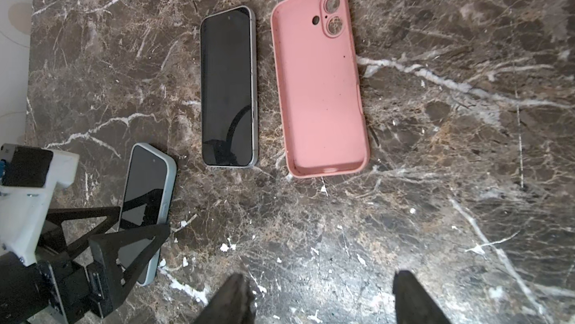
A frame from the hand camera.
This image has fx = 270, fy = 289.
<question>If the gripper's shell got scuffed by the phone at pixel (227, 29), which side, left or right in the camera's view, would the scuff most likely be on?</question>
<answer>left</answer>
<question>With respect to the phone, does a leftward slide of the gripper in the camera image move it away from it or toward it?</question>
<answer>toward it</answer>
